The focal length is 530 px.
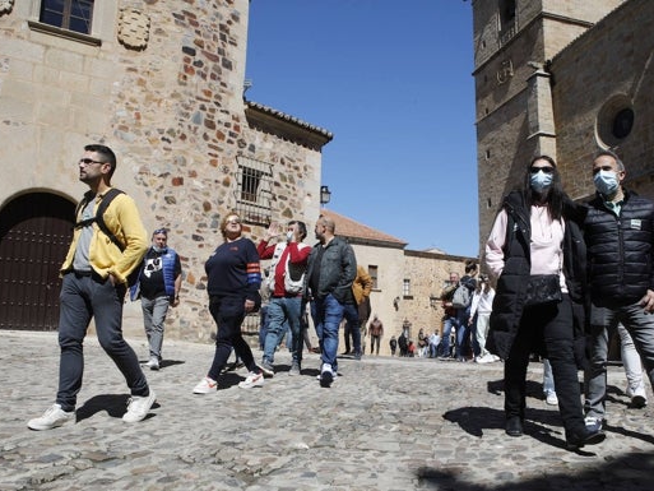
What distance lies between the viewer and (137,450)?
2.98 metres

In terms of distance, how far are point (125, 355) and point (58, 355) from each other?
3937mm

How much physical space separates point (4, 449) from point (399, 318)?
31223 millimetres

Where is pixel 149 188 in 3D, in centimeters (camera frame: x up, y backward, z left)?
(113, -1051, 349)

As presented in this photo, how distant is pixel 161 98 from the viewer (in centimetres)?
1079

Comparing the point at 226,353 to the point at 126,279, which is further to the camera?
the point at 226,353

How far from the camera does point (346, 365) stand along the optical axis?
797 centimetres

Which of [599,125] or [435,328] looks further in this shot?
[435,328]

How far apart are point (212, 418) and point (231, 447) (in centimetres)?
77

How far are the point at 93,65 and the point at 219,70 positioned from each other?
2.62m

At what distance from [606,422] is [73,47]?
1048 cm

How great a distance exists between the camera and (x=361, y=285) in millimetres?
10273

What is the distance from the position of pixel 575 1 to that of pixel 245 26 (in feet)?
54.4

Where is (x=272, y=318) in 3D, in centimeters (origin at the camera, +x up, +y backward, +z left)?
(-82, -601, 62)

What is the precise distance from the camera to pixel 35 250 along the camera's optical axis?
9.79m

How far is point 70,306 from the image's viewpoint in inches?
139

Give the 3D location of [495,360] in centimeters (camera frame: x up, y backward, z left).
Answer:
(-215, -999, -315)

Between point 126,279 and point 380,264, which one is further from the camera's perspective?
point 380,264

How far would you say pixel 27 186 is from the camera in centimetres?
951

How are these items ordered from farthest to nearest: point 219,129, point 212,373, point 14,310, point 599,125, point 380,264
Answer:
1. point 380,264
2. point 599,125
3. point 219,129
4. point 14,310
5. point 212,373

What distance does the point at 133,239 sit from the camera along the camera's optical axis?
3.57 m

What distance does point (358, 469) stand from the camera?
272cm

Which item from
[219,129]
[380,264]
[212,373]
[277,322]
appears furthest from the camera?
[380,264]
